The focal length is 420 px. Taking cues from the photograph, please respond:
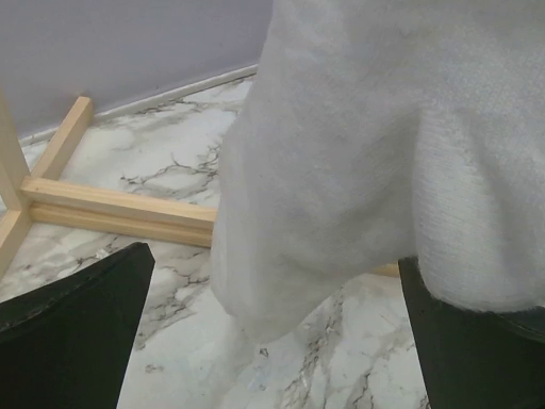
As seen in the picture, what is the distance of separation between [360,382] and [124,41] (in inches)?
15.09

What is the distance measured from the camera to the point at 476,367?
87mm

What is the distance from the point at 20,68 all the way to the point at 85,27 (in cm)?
6.7

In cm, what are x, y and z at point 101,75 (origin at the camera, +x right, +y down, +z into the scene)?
(-17.2, -13.1, 42.8)

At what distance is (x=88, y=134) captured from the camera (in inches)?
16.73

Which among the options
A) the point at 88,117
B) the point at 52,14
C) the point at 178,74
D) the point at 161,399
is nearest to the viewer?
the point at 161,399

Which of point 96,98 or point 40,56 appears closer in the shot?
point 40,56

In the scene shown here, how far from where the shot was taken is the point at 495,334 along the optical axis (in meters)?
0.078

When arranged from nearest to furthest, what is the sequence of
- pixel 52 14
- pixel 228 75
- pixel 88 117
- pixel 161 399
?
pixel 161 399, pixel 52 14, pixel 88 117, pixel 228 75

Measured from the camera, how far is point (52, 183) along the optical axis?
0.324m

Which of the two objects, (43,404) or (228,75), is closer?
(43,404)

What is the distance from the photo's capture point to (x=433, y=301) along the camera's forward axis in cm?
11.3

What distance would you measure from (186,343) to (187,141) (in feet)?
0.712

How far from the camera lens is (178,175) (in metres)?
0.413

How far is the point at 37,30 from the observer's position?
360 mm

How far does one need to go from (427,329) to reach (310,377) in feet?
0.706

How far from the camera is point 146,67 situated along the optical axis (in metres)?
0.458

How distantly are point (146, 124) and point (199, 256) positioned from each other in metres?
0.174

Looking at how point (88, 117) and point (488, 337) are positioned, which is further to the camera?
point (88, 117)

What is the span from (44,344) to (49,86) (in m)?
0.379

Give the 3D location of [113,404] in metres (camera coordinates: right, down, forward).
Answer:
(-0.045, 0.057, 0.122)

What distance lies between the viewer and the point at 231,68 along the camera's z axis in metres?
0.542

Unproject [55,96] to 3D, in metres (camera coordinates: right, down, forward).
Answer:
(-0.209, -0.105, 0.411)
